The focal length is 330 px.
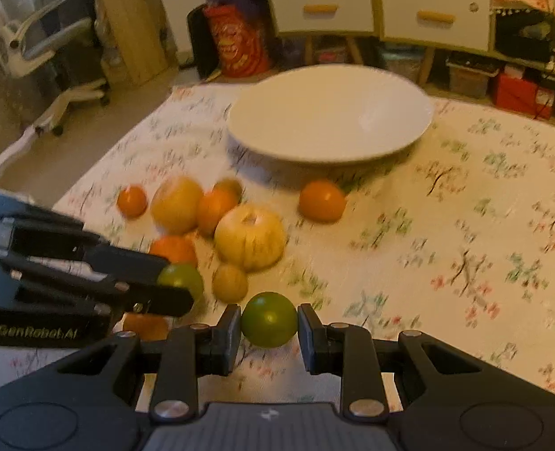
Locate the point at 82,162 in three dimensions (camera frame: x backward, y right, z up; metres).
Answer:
(-1.182, -0.804, 0.269)

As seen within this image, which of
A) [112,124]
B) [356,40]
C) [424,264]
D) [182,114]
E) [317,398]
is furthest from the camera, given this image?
[112,124]

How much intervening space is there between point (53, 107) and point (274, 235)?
1985 mm

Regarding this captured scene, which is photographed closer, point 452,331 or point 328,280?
point 452,331

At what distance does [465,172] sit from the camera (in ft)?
0.91

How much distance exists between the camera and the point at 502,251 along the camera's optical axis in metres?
0.21

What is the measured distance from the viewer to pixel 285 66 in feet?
4.30

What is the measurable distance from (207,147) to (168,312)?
0.26 metres

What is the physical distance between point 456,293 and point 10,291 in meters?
0.25

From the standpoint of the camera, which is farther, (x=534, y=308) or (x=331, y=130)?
(x=331, y=130)

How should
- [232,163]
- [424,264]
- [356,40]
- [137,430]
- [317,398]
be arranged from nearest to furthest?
1. [137,430]
2. [317,398]
3. [424,264]
4. [232,163]
5. [356,40]

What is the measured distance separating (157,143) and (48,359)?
29.8 centimetres

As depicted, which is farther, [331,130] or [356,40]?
[356,40]

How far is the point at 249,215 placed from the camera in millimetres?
244

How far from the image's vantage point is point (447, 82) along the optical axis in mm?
1050

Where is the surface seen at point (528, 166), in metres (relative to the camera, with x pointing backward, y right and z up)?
(-0.269, 0.262, 0.064)

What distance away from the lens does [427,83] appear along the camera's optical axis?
1.06 m

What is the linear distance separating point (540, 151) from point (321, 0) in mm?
966

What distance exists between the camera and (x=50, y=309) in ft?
0.31

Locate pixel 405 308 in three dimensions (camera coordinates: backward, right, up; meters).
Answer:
(-0.202, 0.085, -0.054)

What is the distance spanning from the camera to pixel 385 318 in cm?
20.0

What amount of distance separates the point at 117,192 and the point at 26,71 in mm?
1510

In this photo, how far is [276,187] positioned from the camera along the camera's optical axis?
1.033ft
